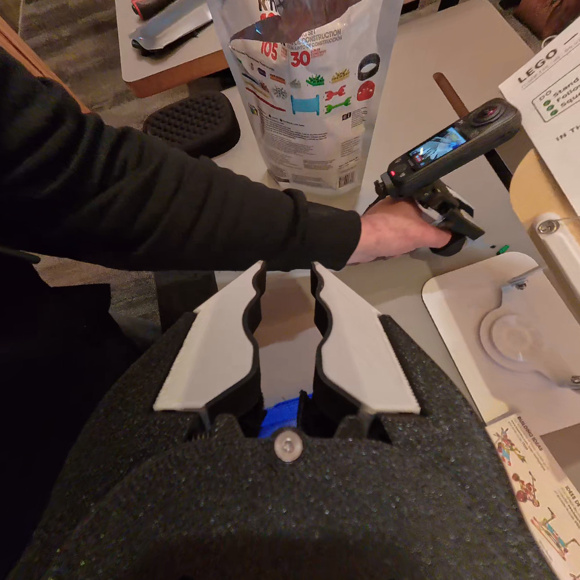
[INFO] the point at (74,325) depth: 26.7 centimeters
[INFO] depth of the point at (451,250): 31.7 centimeters
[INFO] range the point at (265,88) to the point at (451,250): 30.4 centimeters
